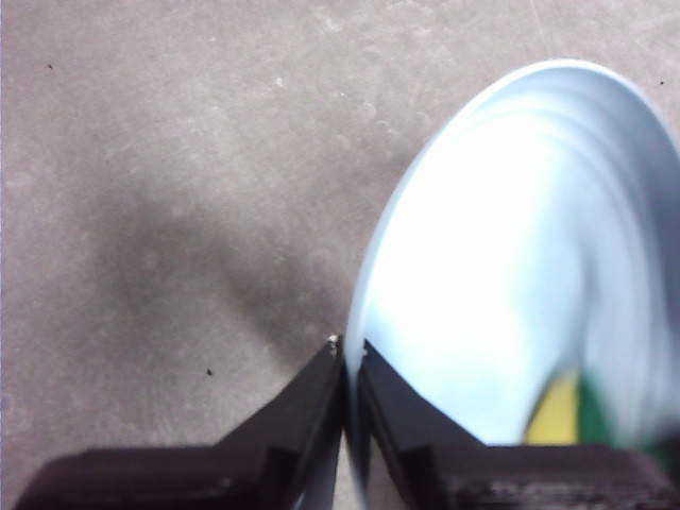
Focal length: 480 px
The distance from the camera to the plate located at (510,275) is 17.6 cm.
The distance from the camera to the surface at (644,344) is 20.5 cm.
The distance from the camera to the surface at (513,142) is 16.5 cm.
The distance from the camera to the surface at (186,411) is 27.4 cm.
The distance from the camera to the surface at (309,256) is 32.2 cm.
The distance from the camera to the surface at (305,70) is 38.2 cm.
